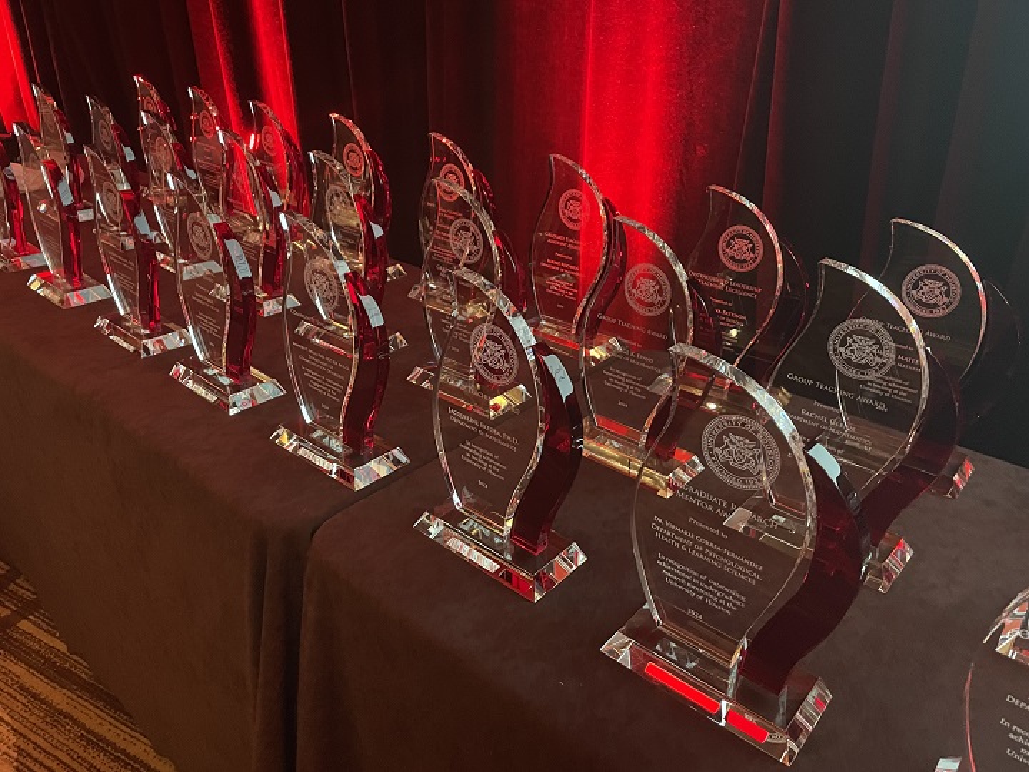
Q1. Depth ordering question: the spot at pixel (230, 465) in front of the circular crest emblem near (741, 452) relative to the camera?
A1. No

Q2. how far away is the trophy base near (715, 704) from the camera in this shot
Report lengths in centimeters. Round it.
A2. 82 centimetres

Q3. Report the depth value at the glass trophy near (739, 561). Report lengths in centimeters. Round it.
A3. 80 centimetres

